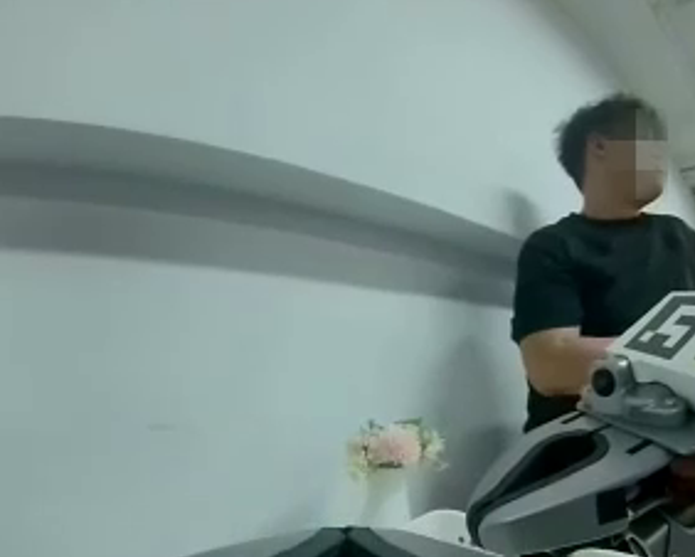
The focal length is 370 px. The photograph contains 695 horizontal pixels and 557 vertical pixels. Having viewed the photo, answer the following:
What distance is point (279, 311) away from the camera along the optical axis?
2.425ft

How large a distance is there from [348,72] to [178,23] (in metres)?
0.34

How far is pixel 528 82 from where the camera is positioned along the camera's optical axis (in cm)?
116.9

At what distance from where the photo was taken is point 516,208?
949 millimetres

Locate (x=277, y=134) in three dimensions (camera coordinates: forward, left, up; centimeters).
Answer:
(62.7, 12.0, 25.0)

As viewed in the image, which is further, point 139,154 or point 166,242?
point 166,242

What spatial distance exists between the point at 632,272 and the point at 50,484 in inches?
46.78

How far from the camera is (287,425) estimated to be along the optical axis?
698 mm

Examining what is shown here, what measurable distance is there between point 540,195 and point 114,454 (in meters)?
1.23

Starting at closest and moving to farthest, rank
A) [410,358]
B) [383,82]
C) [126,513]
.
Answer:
[126,513] < [383,82] < [410,358]

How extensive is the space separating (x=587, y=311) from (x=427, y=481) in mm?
566

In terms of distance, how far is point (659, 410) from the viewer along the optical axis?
0.15 m

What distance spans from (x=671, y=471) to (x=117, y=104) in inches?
28.54

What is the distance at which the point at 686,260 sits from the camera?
678 mm

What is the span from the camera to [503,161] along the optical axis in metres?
0.96

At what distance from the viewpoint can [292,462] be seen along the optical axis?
0.69 metres

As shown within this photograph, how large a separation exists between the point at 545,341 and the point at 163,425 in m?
0.74

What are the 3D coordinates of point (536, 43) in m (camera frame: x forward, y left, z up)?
(1.316, -0.747, 0.975)

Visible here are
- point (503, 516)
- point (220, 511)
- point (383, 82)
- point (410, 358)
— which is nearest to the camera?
point (503, 516)

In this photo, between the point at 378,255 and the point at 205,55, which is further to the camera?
the point at 378,255

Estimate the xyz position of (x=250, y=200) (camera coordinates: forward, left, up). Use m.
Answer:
(0.753, 0.198, 0.162)

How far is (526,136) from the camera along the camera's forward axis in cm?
106.4
